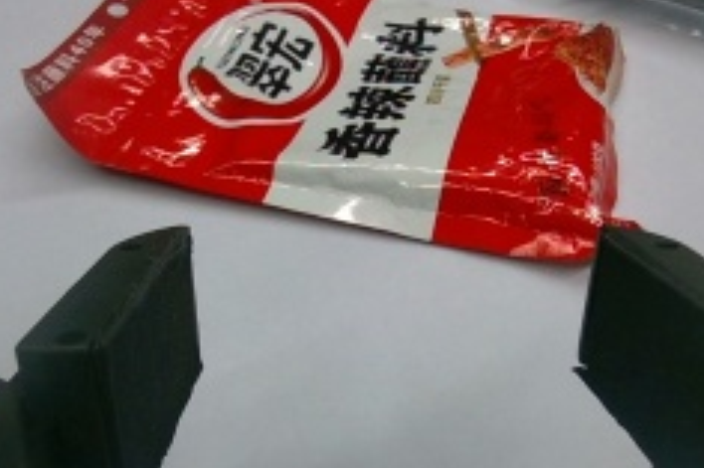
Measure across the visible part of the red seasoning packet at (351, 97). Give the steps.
Real size ≈ 21.2 cm
Edge pixels: (70, 36), (612, 154)
Apparent size = √((612 - 70)² + (154 - 36)²) = 555 px
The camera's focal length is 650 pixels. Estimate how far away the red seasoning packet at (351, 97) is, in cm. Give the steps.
Distance from the camera = focal length × real size / apparent size = 650 × 21.2 / 555 = 24.8 cm
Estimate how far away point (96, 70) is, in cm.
24.8
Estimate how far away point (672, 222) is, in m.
0.225
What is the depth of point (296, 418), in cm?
17.4
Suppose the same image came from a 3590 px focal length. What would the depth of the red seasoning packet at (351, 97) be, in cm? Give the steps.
Distance from the camera = focal length × real size / apparent size = 3590 × 21.2 / 555 = 137.1 cm
